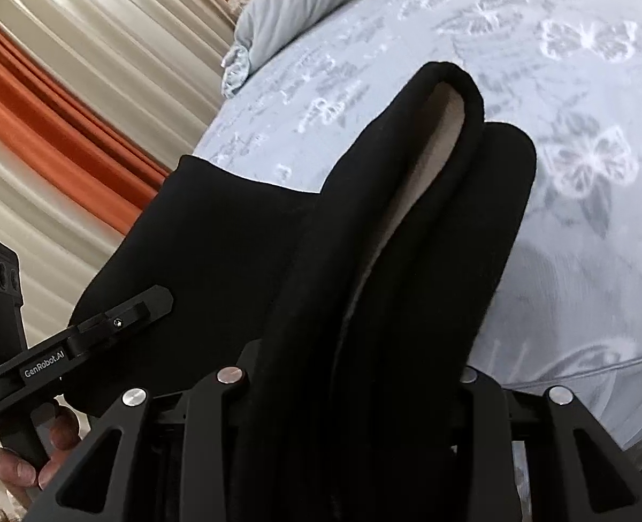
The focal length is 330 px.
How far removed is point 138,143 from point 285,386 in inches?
72.61

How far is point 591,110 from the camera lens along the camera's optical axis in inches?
7.01

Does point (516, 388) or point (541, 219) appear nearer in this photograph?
point (516, 388)

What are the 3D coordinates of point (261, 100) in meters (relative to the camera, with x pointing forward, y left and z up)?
(0.824, 0.172, 0.436)

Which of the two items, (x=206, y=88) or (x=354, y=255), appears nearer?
(x=354, y=255)

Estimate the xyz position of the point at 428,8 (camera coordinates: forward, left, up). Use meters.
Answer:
(0.483, -0.205, 0.492)

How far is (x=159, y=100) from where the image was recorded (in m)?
1.59

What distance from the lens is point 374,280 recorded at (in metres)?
0.09

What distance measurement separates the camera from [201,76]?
5.931 feet

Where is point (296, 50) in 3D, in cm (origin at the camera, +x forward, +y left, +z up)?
(94.6, 9.7, 70.0)

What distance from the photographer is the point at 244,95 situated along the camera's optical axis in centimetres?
102.0

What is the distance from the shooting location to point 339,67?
59.8 centimetres

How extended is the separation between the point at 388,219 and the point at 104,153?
1747 millimetres

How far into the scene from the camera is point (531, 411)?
0.07 metres

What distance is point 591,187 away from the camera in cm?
16.1

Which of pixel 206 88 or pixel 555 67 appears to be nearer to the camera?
pixel 555 67

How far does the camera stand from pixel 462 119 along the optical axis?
0.09 metres

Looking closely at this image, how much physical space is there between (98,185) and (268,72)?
98.5 centimetres

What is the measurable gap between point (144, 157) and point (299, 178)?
4.643ft

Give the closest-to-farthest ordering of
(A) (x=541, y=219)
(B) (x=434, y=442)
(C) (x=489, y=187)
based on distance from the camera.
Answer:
1. (B) (x=434, y=442)
2. (C) (x=489, y=187)
3. (A) (x=541, y=219)

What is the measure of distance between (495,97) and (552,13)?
0.20 m

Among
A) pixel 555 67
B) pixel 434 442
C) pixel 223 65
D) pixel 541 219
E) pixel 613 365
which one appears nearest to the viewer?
pixel 434 442

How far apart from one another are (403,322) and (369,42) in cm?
68.6
